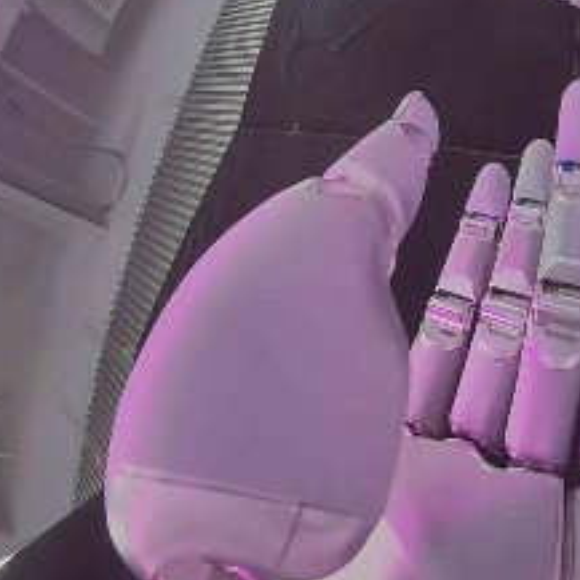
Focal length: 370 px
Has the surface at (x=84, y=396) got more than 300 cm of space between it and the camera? No
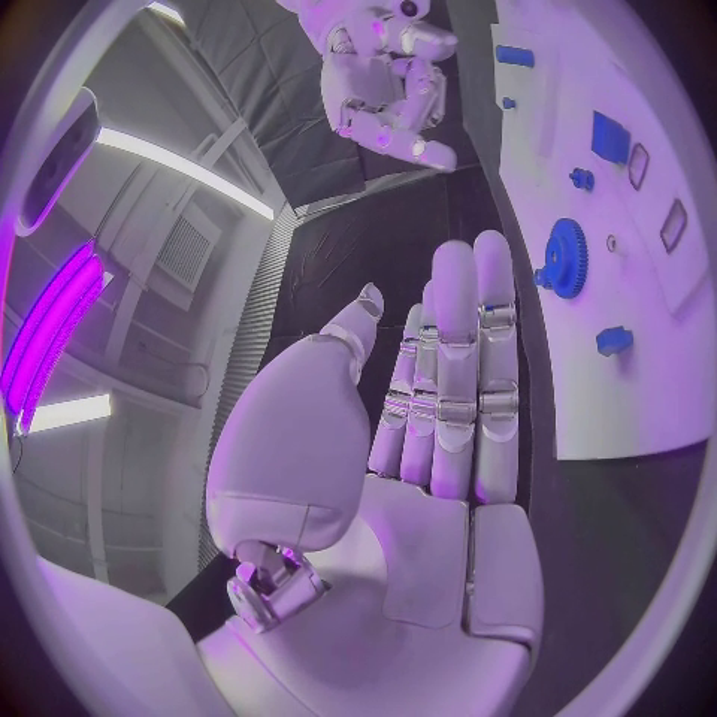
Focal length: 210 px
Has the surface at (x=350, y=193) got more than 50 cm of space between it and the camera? Yes
